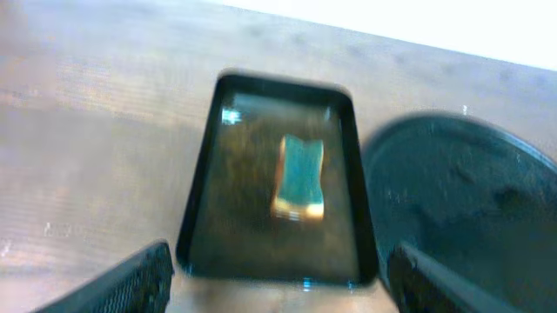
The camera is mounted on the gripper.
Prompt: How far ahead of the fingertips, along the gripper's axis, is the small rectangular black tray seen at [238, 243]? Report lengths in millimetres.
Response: 149 mm.

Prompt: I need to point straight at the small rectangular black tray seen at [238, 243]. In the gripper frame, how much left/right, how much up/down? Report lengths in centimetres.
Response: Left 4.2 cm / down 13.4 cm.

